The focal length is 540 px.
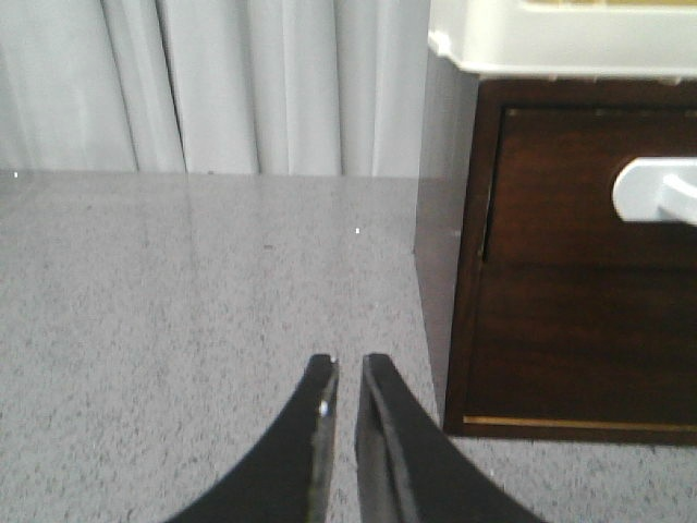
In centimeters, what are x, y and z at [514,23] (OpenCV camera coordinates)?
(7.5, -9.8, 24.4)

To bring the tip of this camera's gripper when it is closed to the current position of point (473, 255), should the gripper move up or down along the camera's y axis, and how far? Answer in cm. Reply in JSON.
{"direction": "up", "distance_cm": 2.5}

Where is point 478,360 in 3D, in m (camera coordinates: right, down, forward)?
(0.075, 0.070, 0.312)

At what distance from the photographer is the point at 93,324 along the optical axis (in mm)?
451

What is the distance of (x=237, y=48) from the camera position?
29.32 inches

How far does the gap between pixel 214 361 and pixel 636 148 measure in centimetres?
31.0

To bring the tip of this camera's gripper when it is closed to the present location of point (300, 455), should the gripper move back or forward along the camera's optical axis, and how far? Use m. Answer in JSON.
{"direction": "back", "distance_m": 0.041}

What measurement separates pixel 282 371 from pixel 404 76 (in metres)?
0.497

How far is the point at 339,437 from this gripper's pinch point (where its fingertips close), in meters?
0.238

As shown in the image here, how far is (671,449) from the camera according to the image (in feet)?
1.064

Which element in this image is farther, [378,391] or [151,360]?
[151,360]

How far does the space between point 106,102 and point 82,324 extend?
443 mm

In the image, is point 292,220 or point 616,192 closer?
point 616,192

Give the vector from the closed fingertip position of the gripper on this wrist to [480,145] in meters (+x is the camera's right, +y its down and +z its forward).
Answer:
(0.063, -0.078, 0.141)

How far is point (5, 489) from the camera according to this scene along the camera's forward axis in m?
0.302

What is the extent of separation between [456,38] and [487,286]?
5.21 inches

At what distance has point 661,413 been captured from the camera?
12.41 inches

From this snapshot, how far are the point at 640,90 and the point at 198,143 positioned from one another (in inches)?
26.12

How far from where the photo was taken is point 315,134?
78.8 centimetres

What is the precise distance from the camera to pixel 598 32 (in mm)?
245

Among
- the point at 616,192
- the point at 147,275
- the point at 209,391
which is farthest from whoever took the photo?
the point at 147,275

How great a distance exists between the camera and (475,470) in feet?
0.242

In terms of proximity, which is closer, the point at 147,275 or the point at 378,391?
the point at 378,391

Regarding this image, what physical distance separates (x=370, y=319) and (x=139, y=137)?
0.526 m

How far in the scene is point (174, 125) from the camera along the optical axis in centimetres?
80.0

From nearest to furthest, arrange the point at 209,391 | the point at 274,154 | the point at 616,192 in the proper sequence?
1. the point at 616,192
2. the point at 209,391
3. the point at 274,154

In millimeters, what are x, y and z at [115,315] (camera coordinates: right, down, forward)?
(-199, 65, 461)
